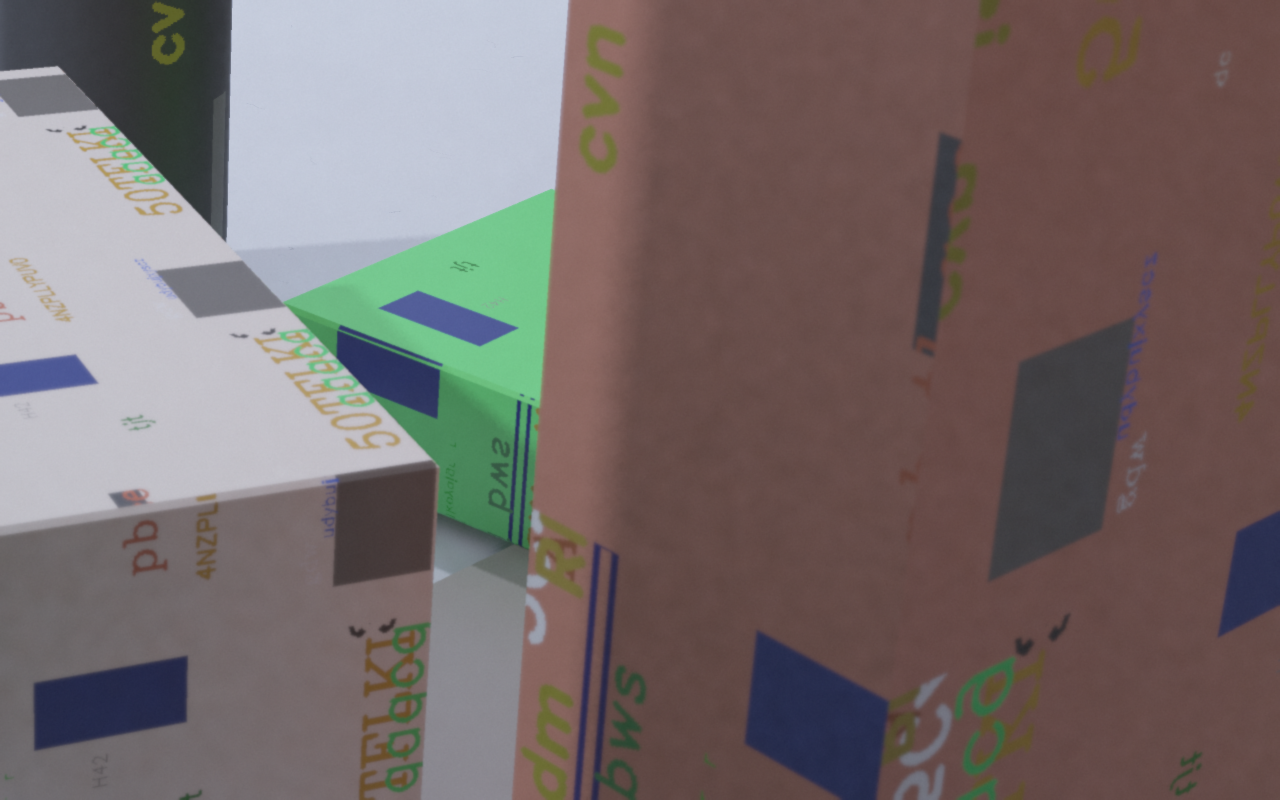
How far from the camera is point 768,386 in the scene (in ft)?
1.065

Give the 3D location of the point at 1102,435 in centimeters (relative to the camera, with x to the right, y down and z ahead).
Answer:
(5.0, 0.4, 33.6)

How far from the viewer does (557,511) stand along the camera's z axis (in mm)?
354

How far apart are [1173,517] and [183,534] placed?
0.118m

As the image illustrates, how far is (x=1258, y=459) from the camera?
36.3cm

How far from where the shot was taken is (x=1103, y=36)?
1.012 feet

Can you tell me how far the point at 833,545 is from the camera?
1.062 ft

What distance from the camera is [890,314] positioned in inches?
12.19

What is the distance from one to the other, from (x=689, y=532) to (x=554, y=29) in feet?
1.459

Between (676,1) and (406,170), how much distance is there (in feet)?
1.180

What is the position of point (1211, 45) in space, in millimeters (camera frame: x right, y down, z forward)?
(60, -37, 323)

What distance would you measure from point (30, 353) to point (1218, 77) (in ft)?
0.537

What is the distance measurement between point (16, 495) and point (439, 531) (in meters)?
0.160

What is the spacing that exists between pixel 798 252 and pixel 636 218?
0.023 meters

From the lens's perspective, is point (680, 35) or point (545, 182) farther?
point (545, 182)

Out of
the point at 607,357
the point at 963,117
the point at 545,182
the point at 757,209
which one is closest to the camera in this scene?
the point at 963,117

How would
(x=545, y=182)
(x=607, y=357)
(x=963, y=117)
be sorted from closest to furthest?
(x=963, y=117) < (x=607, y=357) < (x=545, y=182)

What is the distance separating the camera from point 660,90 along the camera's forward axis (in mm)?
325

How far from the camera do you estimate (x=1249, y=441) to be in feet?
1.181

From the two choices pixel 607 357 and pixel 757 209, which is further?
pixel 607 357

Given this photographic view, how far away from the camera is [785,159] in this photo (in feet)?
1.031

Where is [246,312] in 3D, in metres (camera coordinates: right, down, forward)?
(-0.054, -0.012, 0.423)

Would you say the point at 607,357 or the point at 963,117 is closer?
the point at 963,117
